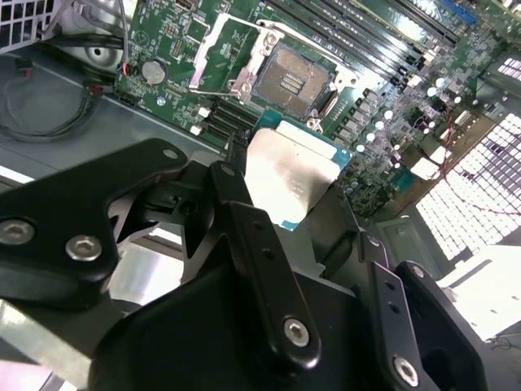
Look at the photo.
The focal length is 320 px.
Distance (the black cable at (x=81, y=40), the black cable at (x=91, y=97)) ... 6 centimetres
